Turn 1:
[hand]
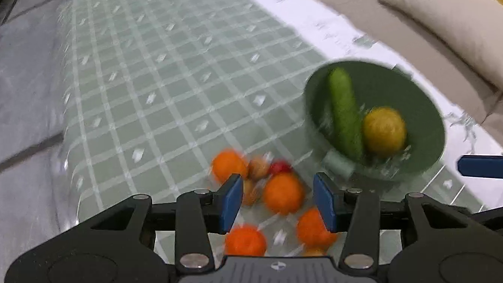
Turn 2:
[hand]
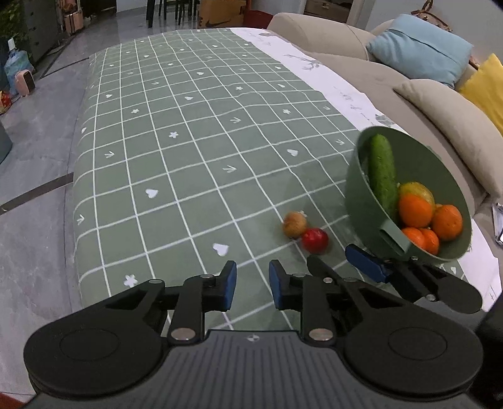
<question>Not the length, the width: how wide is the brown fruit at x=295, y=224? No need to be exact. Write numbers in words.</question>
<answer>Three centimetres</answer>
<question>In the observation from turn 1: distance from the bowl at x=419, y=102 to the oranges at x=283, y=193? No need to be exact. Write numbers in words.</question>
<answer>Twenty-three centimetres</answer>
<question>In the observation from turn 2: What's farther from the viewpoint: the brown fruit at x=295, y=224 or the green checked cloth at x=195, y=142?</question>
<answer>The green checked cloth</answer>
